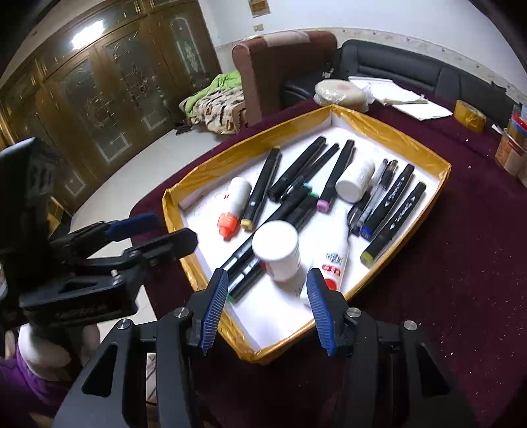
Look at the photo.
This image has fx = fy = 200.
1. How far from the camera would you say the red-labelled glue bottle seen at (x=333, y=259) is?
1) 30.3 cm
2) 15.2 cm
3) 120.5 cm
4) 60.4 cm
2) 15.2 cm
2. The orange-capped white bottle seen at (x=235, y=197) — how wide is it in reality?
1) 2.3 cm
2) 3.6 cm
1) 2.3 cm
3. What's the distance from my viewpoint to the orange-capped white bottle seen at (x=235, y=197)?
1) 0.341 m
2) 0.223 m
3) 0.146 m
2) 0.223 m
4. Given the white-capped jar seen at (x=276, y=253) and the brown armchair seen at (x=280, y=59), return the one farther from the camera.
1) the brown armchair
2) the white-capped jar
1) the brown armchair
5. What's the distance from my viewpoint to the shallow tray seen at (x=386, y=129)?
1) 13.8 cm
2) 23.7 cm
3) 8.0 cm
2) 23.7 cm
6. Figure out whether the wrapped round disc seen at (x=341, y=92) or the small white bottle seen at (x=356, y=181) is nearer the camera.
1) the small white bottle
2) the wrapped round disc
1) the small white bottle
